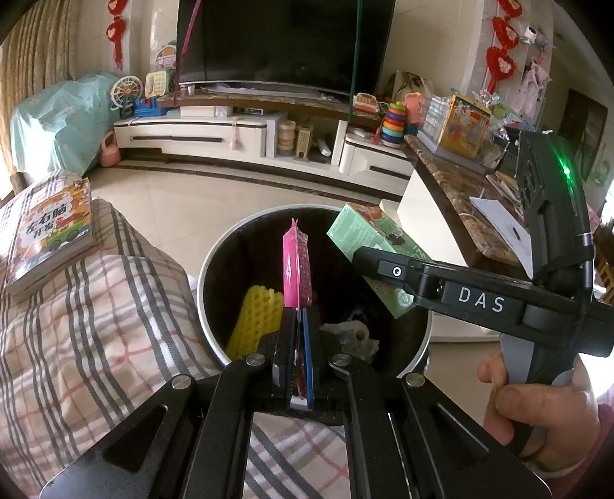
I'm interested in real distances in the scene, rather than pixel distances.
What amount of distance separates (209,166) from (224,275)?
1325 millimetres

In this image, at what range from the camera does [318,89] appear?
3.603 feet

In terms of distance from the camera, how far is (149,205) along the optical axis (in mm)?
1031

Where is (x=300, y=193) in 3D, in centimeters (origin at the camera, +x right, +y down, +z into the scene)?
(-3.5, -29.7, 124.1)

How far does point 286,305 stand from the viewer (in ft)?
0.40

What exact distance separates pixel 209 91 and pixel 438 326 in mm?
1601

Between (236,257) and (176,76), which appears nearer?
(236,257)

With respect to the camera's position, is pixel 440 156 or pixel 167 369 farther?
pixel 440 156

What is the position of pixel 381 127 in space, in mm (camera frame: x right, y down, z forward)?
(383, -615, 1066)

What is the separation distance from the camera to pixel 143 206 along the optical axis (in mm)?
1021

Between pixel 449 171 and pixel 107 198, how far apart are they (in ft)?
5.39

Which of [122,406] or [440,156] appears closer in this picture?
[122,406]

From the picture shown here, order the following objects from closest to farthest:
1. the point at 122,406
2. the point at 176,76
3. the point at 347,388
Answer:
1. the point at 347,388
2. the point at 122,406
3. the point at 176,76

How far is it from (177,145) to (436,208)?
55.03 inches

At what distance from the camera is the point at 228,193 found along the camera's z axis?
1169mm

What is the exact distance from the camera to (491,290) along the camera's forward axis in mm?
70

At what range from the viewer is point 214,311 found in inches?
6.91

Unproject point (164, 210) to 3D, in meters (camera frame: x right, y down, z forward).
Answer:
(-0.695, -0.194, 1.018)

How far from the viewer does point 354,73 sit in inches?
35.77

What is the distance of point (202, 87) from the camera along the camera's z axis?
3.751 feet

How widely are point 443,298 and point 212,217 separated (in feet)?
3.54

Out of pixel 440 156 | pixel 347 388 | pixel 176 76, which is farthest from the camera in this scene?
pixel 176 76

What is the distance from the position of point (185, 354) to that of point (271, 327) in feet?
0.25
